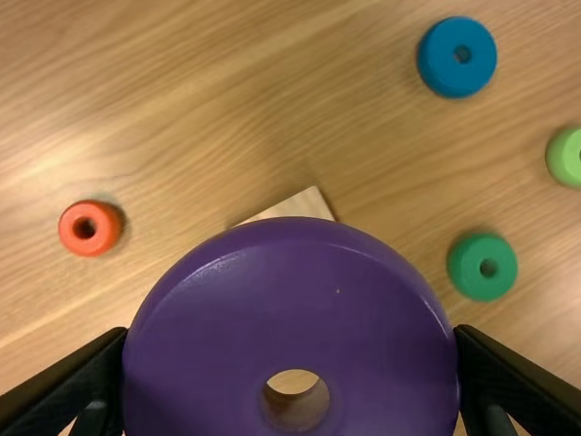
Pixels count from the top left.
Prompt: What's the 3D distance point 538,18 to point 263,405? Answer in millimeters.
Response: 418 millimeters

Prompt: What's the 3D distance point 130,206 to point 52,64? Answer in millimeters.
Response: 129 millimeters

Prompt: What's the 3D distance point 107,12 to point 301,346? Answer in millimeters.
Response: 333 millimeters

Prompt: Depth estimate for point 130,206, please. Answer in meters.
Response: 0.305 meters

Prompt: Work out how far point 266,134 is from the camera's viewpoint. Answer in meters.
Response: 0.318 meters

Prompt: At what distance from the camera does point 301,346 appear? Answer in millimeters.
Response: 81 millimeters

